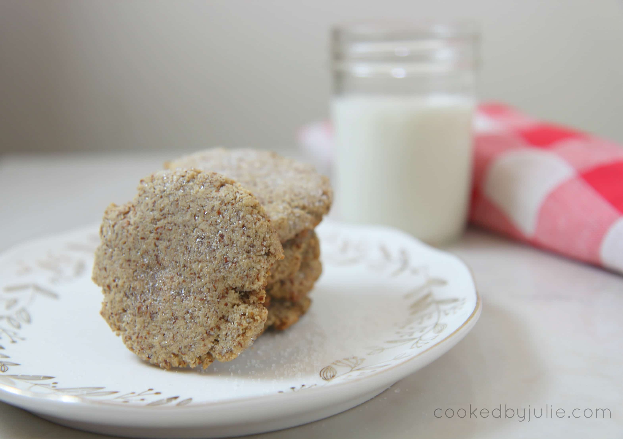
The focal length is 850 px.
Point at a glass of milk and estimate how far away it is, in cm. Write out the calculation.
Location: (404, 125)
Opposite edges: (400, 24), (408, 231)
Span in the image = √((408 - 400)² + (231 - 24)²) = 207 px
Physical span ≈ 9.6 cm
Depth = focal length × physical span / span in the image = 850 × 9.6 / 207 = 39.4 cm
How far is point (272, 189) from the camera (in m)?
0.28
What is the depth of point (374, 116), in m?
0.38
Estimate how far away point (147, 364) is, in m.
0.25
